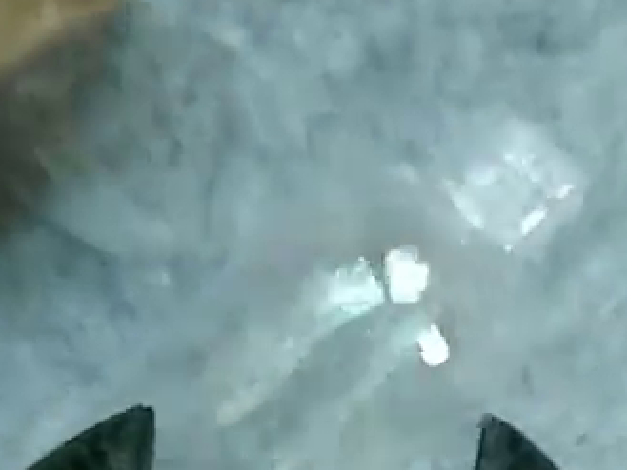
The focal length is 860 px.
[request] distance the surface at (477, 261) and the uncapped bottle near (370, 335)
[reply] Approximately 0.020 metres
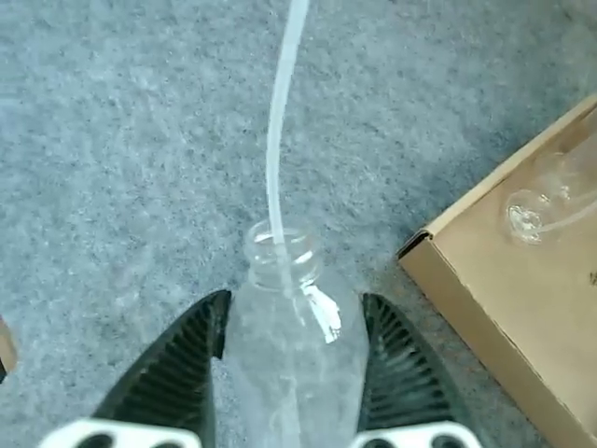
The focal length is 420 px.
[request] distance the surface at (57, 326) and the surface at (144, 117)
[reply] Approximately 0.118 metres
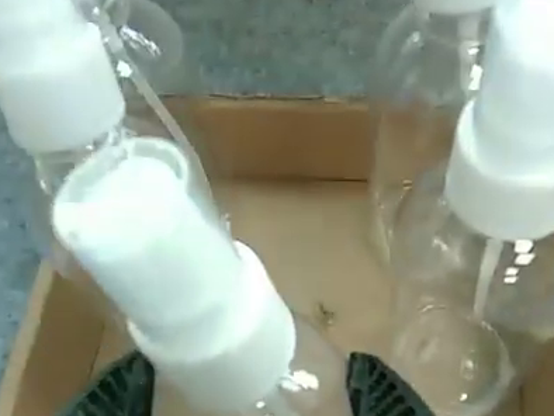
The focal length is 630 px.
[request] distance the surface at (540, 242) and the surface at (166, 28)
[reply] Approximately 0.107 metres
